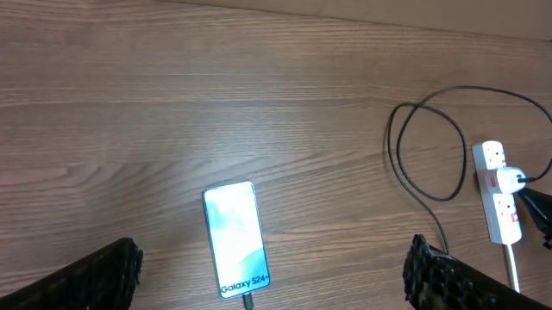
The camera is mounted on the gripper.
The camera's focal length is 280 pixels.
the phone at x=228, y=201 sideways distance from gripper (meters; count left as positive)	0.071
gripper approach distance the phone at x=228, y=201 (meters)	0.273
